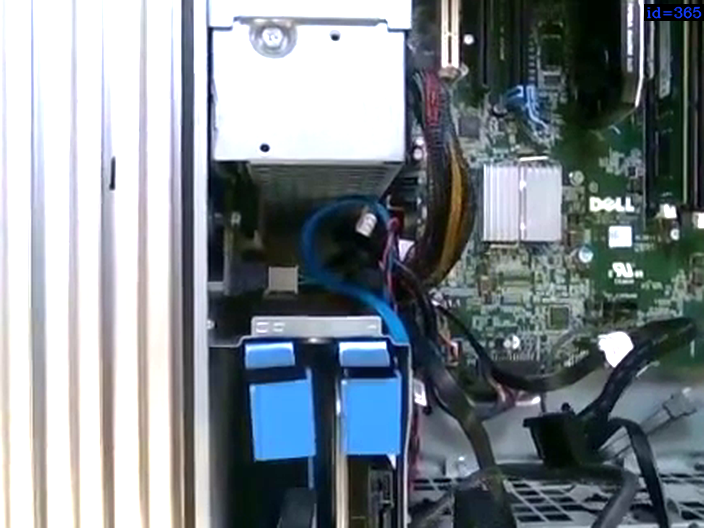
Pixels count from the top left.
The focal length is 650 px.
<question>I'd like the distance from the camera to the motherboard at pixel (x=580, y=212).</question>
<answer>36.6 cm</answer>
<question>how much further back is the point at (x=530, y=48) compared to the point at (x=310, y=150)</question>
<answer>15.8 cm</answer>
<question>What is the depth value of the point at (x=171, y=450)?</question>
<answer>36.5 cm</answer>
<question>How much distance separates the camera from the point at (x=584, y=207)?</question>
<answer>36.6 cm</answer>
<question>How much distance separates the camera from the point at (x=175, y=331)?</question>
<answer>37.0 cm</answer>
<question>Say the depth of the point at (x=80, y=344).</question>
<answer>36.5 cm</answer>
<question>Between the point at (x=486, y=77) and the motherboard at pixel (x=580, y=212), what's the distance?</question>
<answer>9.1 cm</answer>
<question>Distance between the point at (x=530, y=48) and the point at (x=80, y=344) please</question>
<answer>30.4 cm</answer>
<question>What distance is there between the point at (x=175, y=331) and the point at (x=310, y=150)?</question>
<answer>19.8 cm</answer>
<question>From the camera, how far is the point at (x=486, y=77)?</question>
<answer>36.2 cm</answer>
